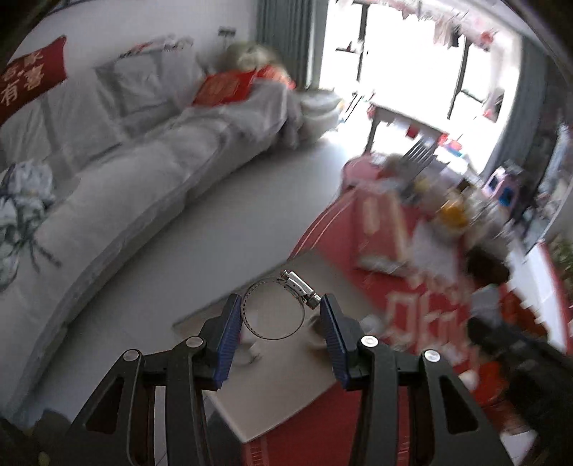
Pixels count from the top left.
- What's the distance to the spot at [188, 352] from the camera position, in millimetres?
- Roughly 70 mm.
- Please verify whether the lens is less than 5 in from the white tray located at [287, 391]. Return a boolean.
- False
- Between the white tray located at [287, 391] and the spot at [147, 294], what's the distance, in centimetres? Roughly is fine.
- That's roughly 79 cm.
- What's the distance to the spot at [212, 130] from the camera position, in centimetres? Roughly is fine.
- Around 88 cm.
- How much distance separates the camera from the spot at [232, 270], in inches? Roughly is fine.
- I'd estimate 37 in.
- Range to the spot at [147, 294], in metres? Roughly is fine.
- Around 0.80 m.
